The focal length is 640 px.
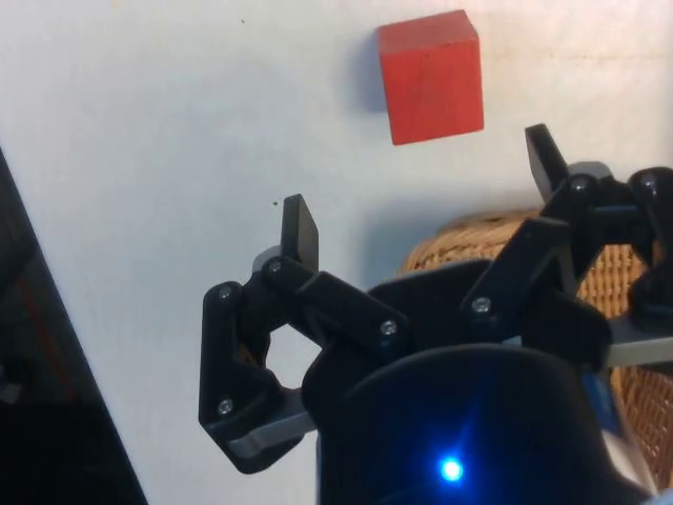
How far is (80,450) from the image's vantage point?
163.7 cm

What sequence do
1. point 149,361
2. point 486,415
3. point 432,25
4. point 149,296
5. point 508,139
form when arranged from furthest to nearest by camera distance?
point 149,361 → point 149,296 → point 508,139 → point 432,25 → point 486,415

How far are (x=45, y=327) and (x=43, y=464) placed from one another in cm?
33.9

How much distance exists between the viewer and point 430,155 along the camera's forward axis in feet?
1.31

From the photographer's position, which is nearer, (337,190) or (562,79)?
(562,79)

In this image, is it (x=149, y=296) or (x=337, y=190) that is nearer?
(x=337, y=190)

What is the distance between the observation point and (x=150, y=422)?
1.782 ft

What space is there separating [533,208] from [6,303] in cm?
143.5

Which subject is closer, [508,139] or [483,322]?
[483,322]

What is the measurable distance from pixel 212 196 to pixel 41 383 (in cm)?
146.0

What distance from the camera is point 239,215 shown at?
427 millimetres

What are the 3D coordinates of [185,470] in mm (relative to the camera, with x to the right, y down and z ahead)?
(-137, 186, 578)

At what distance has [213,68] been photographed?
0.37 meters

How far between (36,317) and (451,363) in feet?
5.30

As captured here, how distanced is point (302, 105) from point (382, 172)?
0.07 meters

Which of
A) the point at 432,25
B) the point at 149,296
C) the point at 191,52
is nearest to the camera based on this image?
the point at 432,25

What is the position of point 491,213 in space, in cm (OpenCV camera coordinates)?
(10.1, -3.3, 42.2)

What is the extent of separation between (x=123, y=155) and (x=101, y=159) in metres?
0.01

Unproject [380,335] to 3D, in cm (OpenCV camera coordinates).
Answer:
(0.9, 1.5, 13.7)

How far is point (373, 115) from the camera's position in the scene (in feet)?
1.26

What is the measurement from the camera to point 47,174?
41.2 centimetres

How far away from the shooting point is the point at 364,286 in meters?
0.46

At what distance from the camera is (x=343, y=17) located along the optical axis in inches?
13.96
